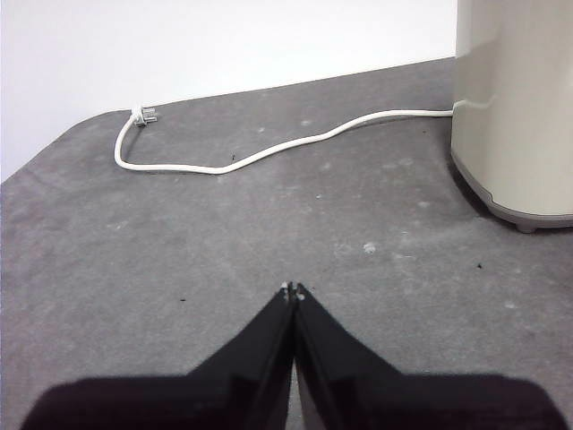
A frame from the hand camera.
Is the gap between the camera and point (235, 279) smaller than 20 cm? Reply YES or NO. Answer: NO.
how far away is point (263, 102) from the camera in this shot Answer: 66.9 cm.
What depth would a depth sensor at the camera report for point (544, 309)? Answer: 24.6 cm.
camera to point (123, 158) distance pls Answer: 57.4 cm.
Going by depth from the camera, is point (372, 88) the nearer one relative to point (392, 146)? Reply YES or NO. Answer: NO.
Let me know whether point (514, 343) is farther from the camera than 40 cm. Reply YES or NO. Answer: NO.
